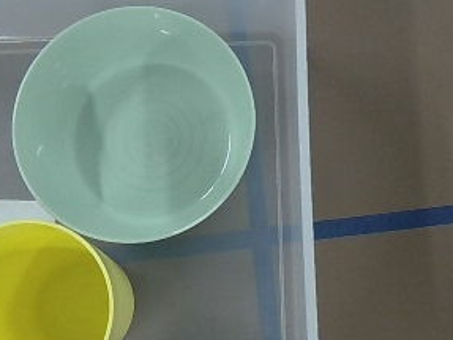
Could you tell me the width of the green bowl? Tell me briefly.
Approximately 12.3 cm.
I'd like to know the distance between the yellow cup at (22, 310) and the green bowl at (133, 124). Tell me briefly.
roughly 11.3 cm
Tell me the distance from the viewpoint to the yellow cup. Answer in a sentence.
It's 37.3 cm away.
